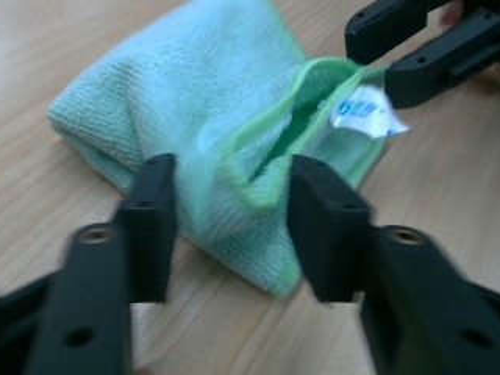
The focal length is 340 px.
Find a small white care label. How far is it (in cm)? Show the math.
Pixel: (363, 113)
Endpoints: (350, 97), (378, 137)
Apparent size = sqrt((378 - 350)^2 + (137 - 97)^2) = 49 px
Real size: about 1.8 cm
Depth = focal length * real size / apparent size = 340 * 1.8 / 49 = 12.5 cm
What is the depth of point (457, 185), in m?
0.169
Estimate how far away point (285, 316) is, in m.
0.123
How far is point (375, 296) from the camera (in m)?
0.066
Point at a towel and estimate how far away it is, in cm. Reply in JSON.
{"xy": [210, 91], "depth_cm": 14.4}
